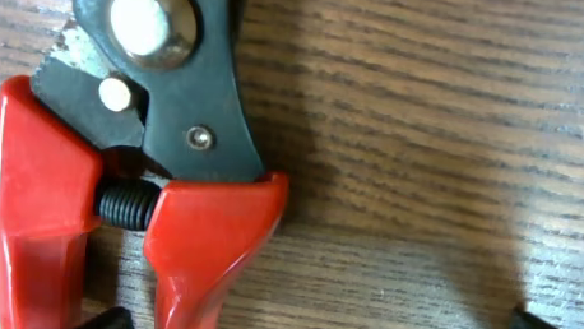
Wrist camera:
Depth estimate for pixel [395, 126], please. A rough figure will do.
3 inches.
Which object has the greater depth, pixel [389, 276] or pixel [222, 60]?
(A) pixel [389, 276]
(B) pixel [222, 60]
(A)
Could you estimate how far pixel [258, 248] is from the camera?
(A) 3 inches
(B) 2 inches
(A)
